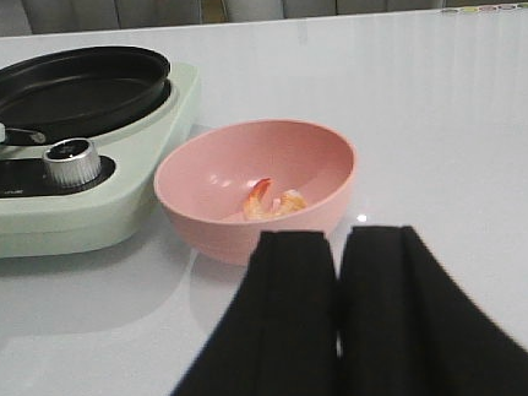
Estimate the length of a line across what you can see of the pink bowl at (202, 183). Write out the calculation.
Actual size: about 12.8 cm
Edge pixels: (169, 219), (353, 151)
Size in the image = sqrt((353 - 169)^2 + (219 - 151)^2) = 196 px
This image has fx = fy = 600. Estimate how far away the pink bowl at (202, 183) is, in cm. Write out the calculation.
Depth = focal length * actual size / size in the image = 600 * 12.8 / 196 = 39.2 cm
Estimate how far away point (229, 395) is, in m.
0.071
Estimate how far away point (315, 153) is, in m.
0.445
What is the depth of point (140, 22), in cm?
176.7
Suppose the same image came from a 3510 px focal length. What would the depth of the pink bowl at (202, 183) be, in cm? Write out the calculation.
Depth = focal length * actual size / size in the image = 3510 * 12.8 / 196 = 229.2 cm
